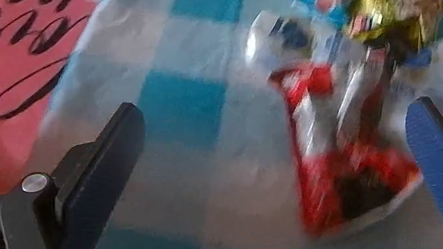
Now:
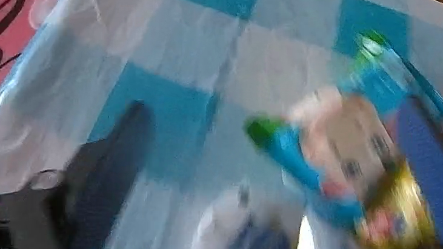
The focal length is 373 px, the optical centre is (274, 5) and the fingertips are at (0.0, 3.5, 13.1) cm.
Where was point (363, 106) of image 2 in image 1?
out of view
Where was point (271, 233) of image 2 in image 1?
[293, 27]
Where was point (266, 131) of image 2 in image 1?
out of view
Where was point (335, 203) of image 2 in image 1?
[327, 16]
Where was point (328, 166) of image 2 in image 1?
out of view
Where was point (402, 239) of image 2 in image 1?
[373, 29]
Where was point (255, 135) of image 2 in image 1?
out of view
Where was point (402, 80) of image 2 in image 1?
out of view
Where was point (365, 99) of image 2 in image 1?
out of view
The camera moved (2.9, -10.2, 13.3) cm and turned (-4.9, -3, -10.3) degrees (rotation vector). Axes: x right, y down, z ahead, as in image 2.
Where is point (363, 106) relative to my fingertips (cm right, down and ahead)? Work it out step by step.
In image 1: out of view, so can't triangulate
Depth ≈ 17.9 cm
Right of the camera ≈ 4.5 cm
Down from the camera ≈ 5.1 cm
Offset = (right, down, depth) - fingertips = (4.5, 5.1, 17.9) - (0.0, 3.5, 13.1) = (4.5, 1.6, 4.8) cm
Between the fingers? no
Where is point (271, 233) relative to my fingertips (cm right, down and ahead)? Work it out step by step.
In image 1: (293, 27)
Lens distortion: too large to triangulate
Depth ≈ 14.0 cm
Right of the camera ≈ -0.1 cm
Down from the camera ≈ 9.9 cm
Offset = (right, down, depth) - fingertips = (-0.1, 9.9, 14.0) - (0.0, 3.5, 13.1) = (-0.1, 6.4, 0.9) cm
Between the fingers? no
